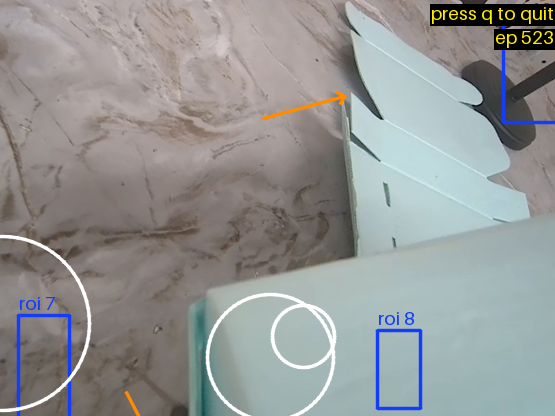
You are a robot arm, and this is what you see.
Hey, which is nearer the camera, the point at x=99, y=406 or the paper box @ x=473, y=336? Closer: the paper box @ x=473, y=336
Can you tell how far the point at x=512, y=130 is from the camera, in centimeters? Maybe 50.5 cm.
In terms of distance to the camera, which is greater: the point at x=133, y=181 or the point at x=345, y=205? The more distant is the point at x=345, y=205.
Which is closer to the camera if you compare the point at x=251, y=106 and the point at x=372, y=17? The point at x=251, y=106 is closer to the camera.
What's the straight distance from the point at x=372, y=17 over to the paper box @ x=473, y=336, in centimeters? Around 42.5 cm, point to point.
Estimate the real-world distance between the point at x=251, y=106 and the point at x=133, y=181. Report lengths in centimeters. approx 10.9 cm
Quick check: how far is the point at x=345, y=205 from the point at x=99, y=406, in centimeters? Around 20.0 cm.
